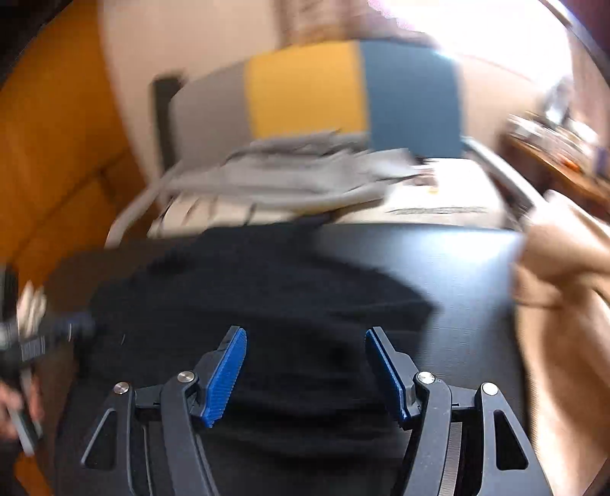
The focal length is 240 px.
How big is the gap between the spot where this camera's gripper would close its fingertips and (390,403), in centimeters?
6.6

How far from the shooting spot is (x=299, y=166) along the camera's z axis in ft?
2.103

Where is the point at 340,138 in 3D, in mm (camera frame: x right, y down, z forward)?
(108, -390, 629)

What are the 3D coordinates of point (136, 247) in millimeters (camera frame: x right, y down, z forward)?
(-362, -42, 407)

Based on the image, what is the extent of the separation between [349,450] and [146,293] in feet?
1.017

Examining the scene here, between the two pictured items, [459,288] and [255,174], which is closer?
[459,288]

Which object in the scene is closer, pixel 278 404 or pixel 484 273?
pixel 278 404

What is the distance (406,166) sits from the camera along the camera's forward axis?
0.551 m

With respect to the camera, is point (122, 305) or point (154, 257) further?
point (154, 257)

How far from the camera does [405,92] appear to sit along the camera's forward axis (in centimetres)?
56.0

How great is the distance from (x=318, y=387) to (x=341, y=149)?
0.684 m

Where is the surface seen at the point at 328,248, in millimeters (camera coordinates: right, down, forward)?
(30, -23, 301)

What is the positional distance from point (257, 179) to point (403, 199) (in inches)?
15.66

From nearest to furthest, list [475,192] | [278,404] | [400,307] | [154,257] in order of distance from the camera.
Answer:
[278,404] → [400,307] → [154,257] → [475,192]

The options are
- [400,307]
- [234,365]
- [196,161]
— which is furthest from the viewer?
[196,161]

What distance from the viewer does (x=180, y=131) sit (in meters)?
0.756

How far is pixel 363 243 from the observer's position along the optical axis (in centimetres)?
30.2

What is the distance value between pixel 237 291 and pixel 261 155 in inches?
22.56

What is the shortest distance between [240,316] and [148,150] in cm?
144.2

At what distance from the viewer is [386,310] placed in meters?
0.212

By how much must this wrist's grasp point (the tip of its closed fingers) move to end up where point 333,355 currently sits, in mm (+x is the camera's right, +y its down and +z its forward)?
(23, 37, 55)

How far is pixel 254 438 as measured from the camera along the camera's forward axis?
0.462 ft

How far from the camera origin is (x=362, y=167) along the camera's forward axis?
578 millimetres

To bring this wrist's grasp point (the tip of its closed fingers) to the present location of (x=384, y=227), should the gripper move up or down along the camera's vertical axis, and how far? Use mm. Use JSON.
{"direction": "up", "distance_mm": 93}

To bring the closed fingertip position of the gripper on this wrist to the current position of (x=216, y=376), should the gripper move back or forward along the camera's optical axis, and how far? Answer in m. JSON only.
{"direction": "back", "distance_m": 0.055}

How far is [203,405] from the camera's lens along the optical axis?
2.43 inches

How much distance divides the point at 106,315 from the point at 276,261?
279 mm
